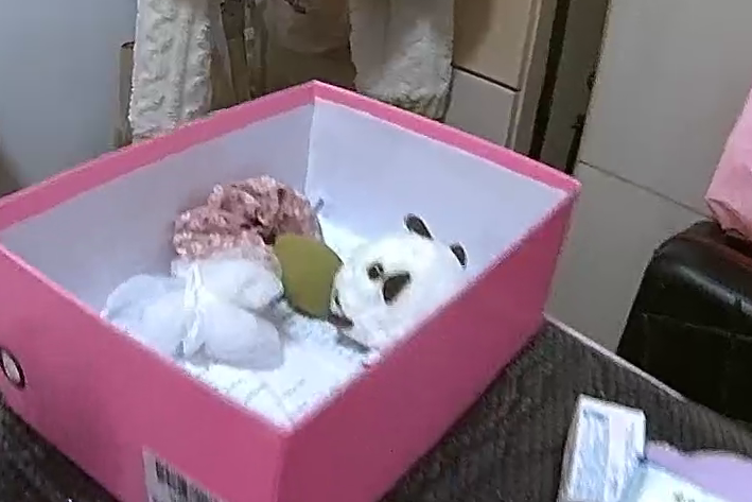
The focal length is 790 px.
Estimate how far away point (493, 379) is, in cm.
46.7
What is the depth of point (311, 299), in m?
0.475
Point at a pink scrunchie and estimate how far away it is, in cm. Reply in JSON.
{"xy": [242, 225], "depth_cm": 49.3}
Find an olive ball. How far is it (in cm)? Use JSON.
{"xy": [305, 273], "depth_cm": 47.1}
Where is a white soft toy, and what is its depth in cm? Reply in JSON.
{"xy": [221, 310], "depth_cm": 44.1}
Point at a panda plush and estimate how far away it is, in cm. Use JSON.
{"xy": [401, 273], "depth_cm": 42.9}
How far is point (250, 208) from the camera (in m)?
0.491
